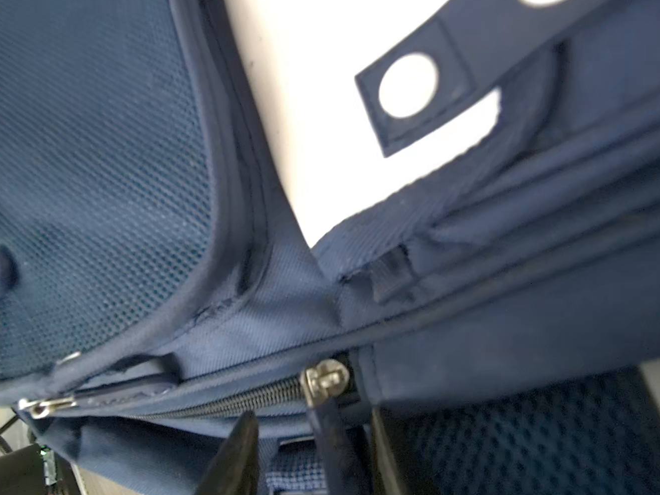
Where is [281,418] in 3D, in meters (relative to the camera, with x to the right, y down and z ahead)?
(-0.015, 0.049, 0.106)

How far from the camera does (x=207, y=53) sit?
0.303 ft

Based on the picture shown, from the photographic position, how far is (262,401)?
0.345 ft

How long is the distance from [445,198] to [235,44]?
8.3 cm

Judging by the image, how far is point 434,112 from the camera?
0.074 meters

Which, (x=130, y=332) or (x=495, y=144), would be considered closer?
(x=495, y=144)

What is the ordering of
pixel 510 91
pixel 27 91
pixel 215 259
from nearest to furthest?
pixel 510 91
pixel 215 259
pixel 27 91

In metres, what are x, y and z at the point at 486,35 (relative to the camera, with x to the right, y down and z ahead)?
(0.031, -0.040, 0.067)

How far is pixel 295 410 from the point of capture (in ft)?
0.338

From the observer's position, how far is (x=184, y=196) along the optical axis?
8.6cm

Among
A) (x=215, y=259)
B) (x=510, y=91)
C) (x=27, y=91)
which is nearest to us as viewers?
(x=510, y=91)

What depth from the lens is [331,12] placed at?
0.088 meters

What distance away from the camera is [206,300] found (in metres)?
0.093

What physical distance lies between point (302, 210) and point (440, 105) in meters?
0.043

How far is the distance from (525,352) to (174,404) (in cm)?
10.9

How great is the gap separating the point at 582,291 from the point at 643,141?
0.029 meters

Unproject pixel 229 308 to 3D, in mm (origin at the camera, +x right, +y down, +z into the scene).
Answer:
(-30, 17, 100)

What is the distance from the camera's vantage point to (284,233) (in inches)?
3.87

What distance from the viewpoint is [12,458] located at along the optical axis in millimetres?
388

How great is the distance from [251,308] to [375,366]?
0.129 feet

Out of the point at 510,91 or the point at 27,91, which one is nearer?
the point at 510,91

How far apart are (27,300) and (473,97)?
135 millimetres

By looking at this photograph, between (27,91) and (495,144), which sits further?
(27,91)
